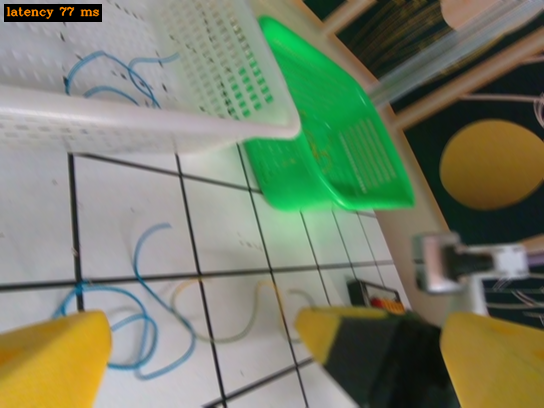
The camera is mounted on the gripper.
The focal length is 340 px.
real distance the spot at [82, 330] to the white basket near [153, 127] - 12.6 centimeters
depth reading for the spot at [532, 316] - 58.6 centimeters
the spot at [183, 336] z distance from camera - 25.8 centimeters
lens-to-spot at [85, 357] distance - 8.3 centimeters
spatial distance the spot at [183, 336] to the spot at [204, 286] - 4.7 centimeters
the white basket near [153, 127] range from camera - 18.2 centimeters
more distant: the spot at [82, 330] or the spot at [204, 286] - the spot at [204, 286]
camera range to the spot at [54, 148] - 22.8 centimeters
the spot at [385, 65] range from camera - 72.7 centimeters
